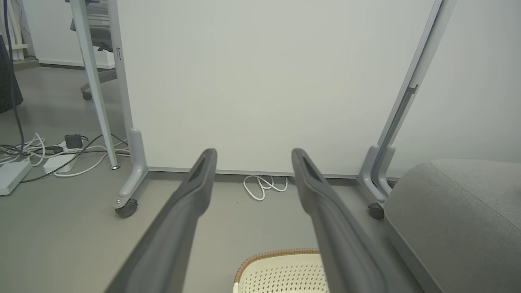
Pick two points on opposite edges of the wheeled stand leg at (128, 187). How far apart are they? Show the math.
Real size ≈ 28.2 cm
Edges: (122, 216), (141, 137)
Size in pixels = √((141 - 122)² + (216 - 137)²) = 81 px
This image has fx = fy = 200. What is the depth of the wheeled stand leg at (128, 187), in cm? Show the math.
Depth = focal length × real size / size in pixels = 200 × 28.2 / 81 = 69.6 cm
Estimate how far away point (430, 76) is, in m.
0.717
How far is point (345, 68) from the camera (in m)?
0.684
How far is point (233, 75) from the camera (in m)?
0.663
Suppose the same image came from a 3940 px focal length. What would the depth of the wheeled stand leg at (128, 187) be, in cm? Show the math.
Depth = focal length × real size / size in pixels = 3940 × 28.2 / 81 = 1371.7 cm
